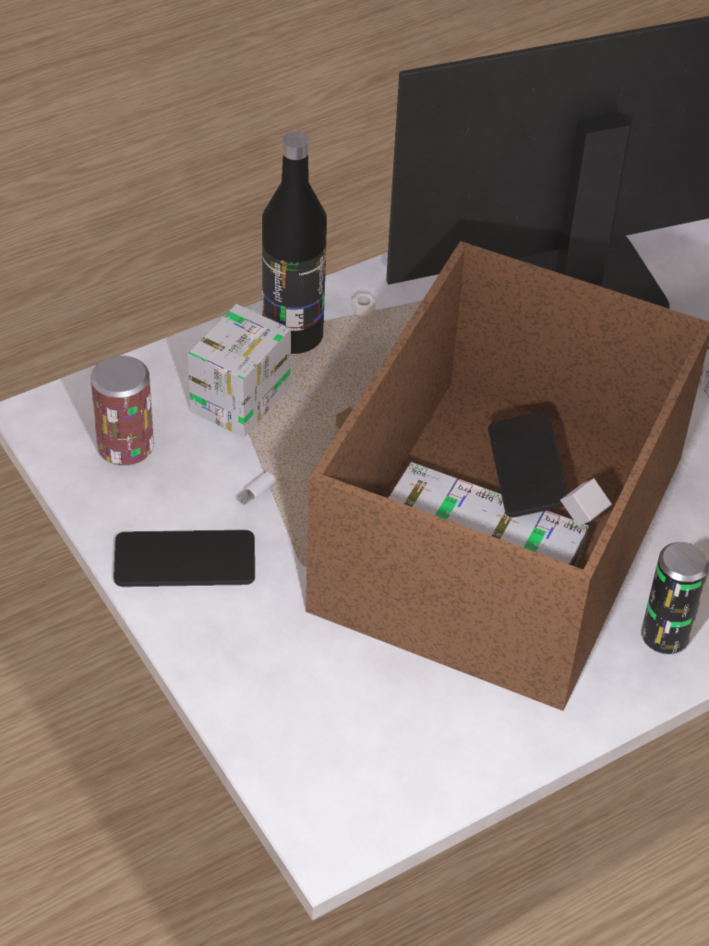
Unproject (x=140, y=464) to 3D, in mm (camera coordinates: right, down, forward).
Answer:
(-248, -10, 2226)

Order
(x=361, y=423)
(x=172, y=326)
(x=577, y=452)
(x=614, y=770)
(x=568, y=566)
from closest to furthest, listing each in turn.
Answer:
(x=568, y=566) < (x=361, y=423) < (x=577, y=452) < (x=614, y=770) < (x=172, y=326)

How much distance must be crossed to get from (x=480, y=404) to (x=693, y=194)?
388 millimetres

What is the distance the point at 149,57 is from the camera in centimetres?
377.7

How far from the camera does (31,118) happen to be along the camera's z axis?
363.7 centimetres

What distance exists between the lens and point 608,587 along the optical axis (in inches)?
79.41

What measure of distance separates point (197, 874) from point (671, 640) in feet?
2.766

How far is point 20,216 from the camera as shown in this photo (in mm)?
3449

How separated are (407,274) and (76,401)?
42.8cm

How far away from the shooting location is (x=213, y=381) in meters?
2.217

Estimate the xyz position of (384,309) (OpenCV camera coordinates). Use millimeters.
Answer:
(38, -205, 2413)

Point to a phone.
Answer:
(527,464)

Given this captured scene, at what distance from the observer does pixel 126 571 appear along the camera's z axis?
2108 millimetres

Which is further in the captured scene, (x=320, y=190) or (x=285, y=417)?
(x=320, y=190)

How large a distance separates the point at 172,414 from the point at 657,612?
63.4 centimetres

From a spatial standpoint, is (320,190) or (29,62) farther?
(29,62)

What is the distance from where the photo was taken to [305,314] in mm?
2309

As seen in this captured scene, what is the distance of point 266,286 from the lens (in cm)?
229.6

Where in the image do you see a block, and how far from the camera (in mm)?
(585, 502), 2045 mm
